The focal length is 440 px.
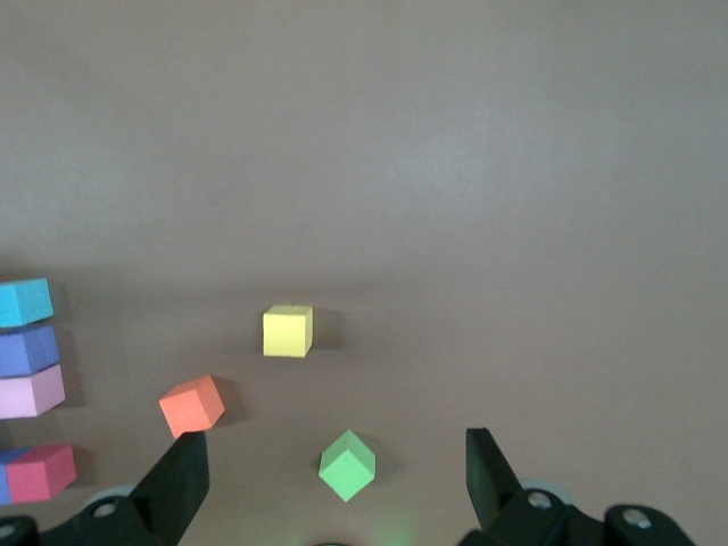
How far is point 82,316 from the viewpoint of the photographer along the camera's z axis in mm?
683

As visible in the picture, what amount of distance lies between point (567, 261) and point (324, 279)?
0.36 m

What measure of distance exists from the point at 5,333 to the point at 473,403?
701mm

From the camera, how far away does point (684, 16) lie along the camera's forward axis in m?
0.59

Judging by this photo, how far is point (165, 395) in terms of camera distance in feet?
2.28

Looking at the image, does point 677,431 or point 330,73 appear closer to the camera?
point 330,73

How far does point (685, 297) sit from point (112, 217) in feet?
2.83

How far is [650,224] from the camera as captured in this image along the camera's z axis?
629mm

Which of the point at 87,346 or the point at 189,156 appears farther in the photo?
the point at 87,346

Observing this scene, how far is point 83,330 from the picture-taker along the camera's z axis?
0.69 metres

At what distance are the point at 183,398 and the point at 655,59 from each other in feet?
2.66

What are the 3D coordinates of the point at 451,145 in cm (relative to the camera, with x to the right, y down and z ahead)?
(12.0, -18.4, 62.4)

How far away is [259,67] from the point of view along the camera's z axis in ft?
2.03

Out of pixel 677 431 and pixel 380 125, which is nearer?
pixel 380 125

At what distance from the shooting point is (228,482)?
2.341 ft

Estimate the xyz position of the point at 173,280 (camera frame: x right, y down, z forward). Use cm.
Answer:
(-29.4, 0.8, 66.8)

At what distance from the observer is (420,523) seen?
711 millimetres
